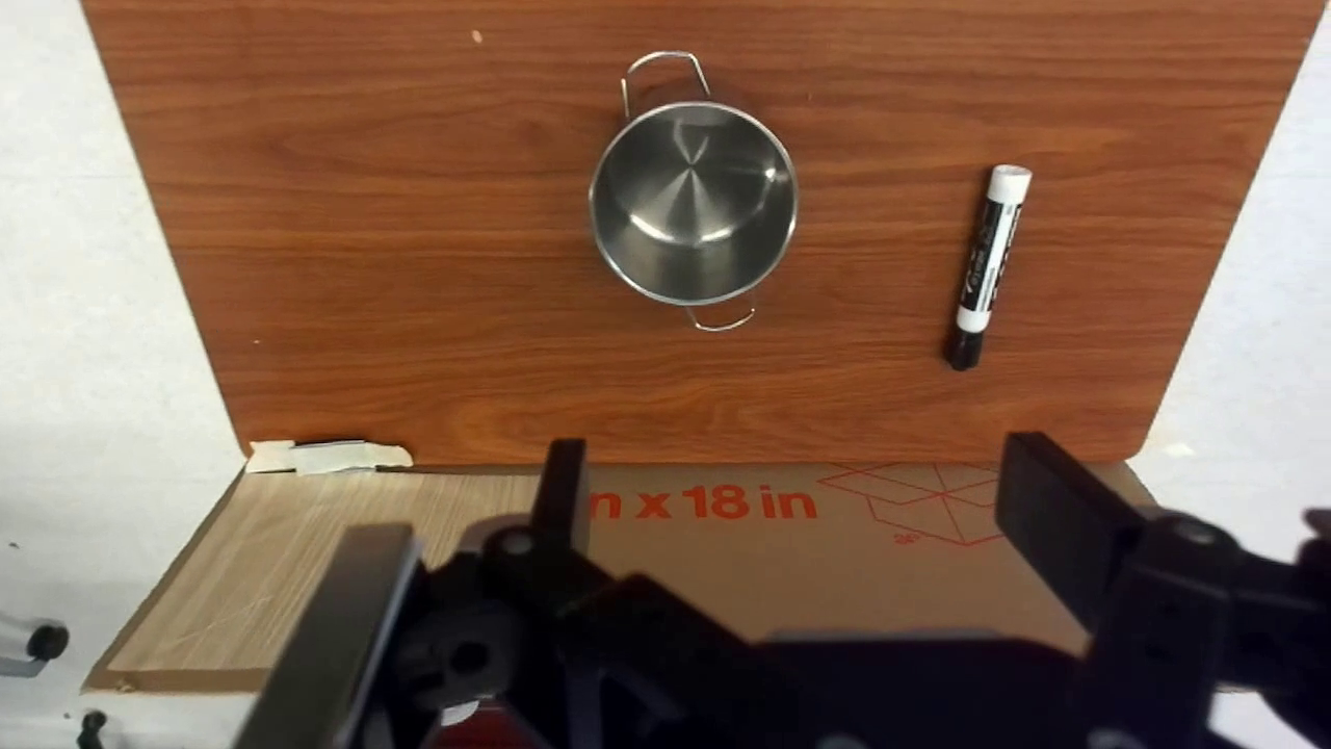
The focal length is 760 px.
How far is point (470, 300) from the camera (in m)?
0.45
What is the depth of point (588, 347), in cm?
46.3
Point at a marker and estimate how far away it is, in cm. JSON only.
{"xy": [1010, 180], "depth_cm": 40.1}
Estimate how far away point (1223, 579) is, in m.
0.11
